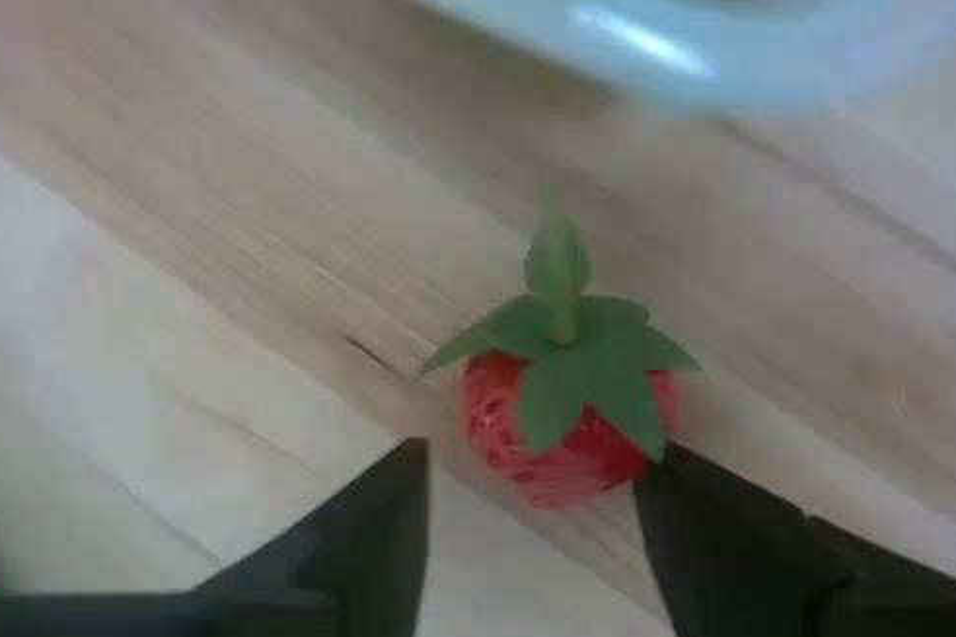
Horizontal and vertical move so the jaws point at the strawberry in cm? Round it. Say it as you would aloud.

right: zero centimetres and up: two centimetres

